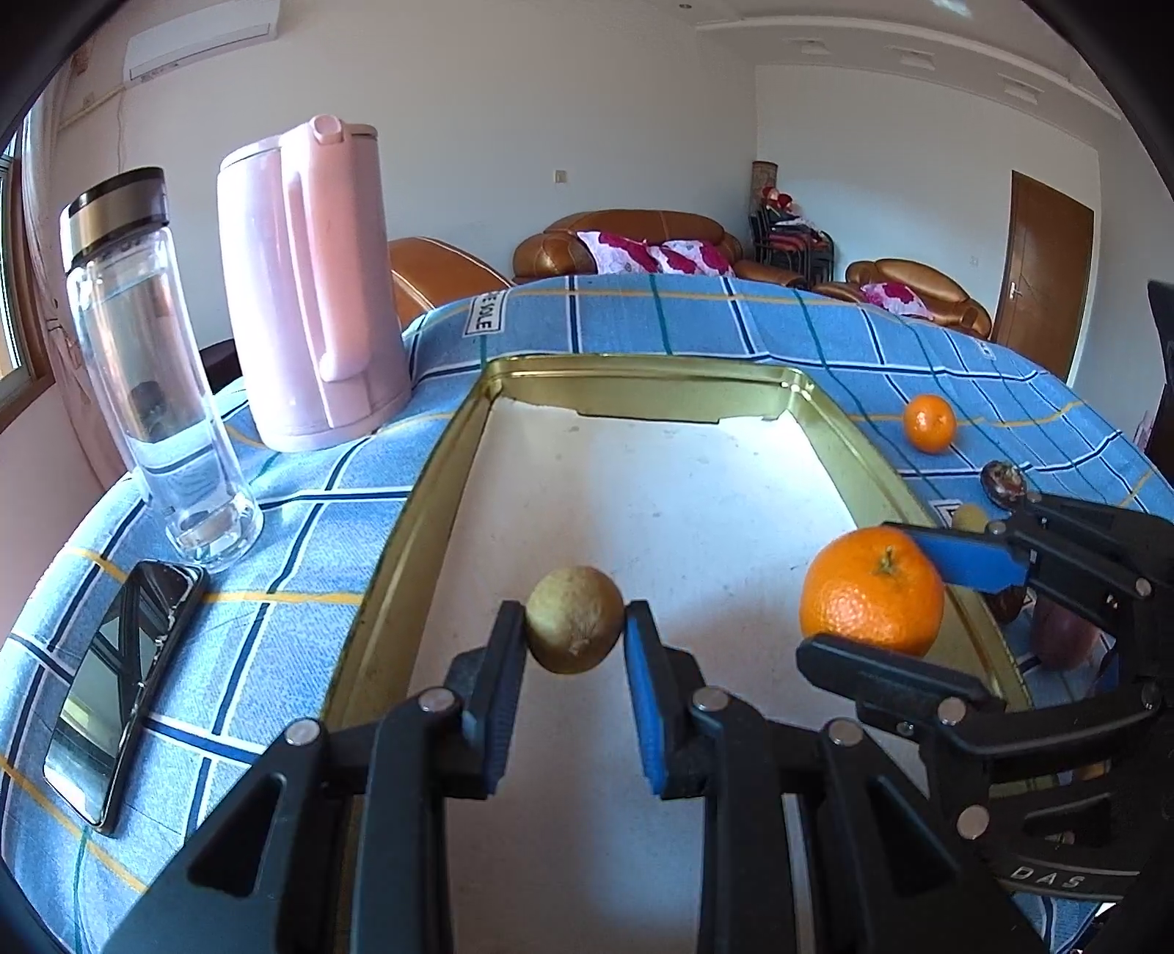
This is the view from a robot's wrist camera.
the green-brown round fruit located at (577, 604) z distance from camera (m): 0.11
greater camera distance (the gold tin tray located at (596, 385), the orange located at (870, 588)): gold tin tray
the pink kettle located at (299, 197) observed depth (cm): 17
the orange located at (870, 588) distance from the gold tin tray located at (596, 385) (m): 0.20
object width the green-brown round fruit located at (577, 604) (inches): 1
